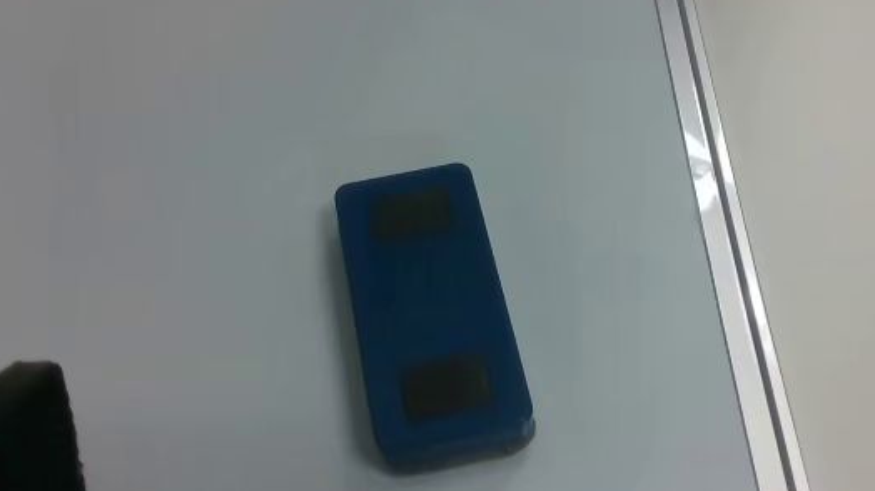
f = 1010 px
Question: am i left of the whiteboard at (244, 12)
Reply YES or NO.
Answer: NO

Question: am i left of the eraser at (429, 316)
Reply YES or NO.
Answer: NO

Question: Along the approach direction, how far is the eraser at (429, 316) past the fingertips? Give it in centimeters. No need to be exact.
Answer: 22 cm

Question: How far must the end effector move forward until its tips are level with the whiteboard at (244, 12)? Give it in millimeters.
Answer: 373 mm

